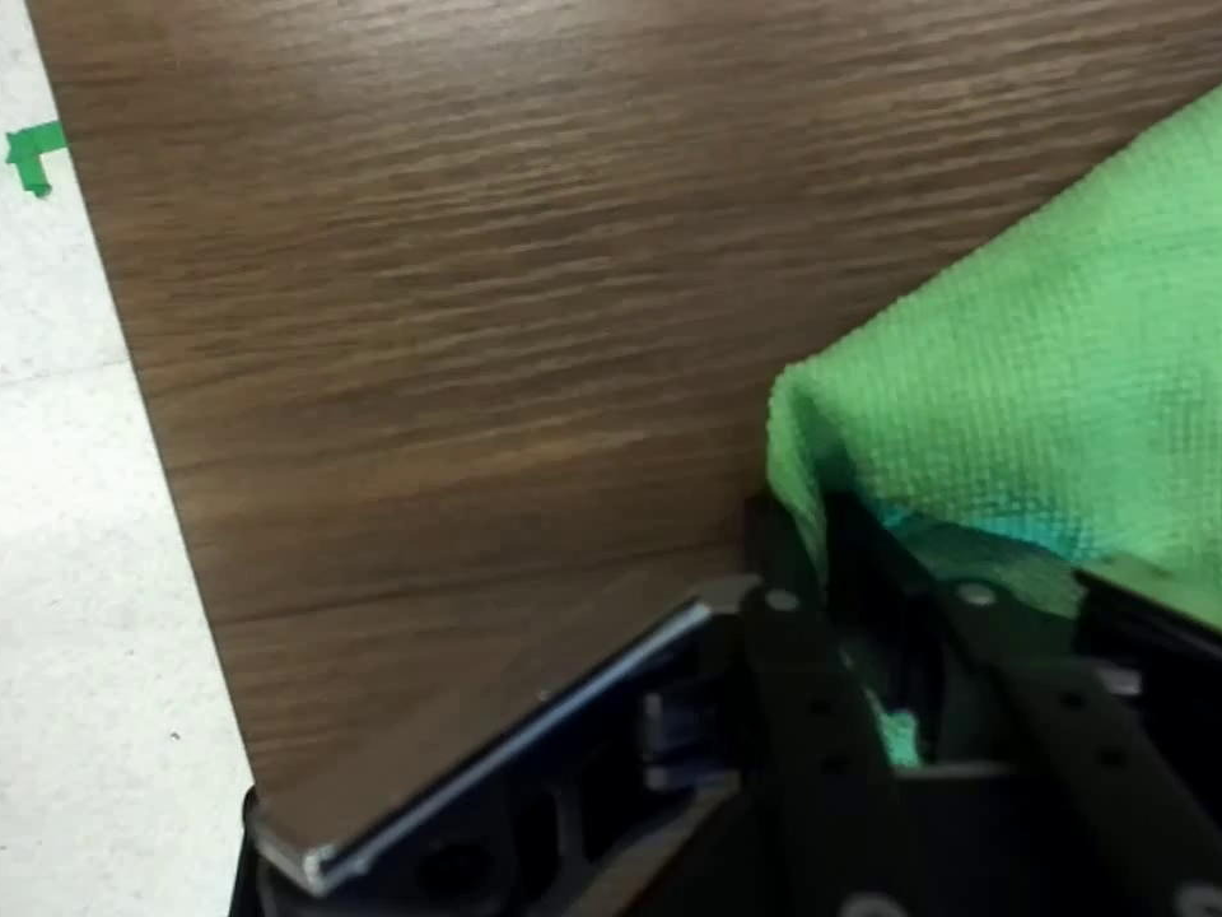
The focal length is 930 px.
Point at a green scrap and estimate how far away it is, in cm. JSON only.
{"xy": [32, 142], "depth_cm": 83.1}
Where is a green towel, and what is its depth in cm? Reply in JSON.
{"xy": [1169, 386], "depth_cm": 15.2}
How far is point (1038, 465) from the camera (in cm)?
15.0
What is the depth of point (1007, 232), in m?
0.16
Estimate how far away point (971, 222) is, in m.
0.16
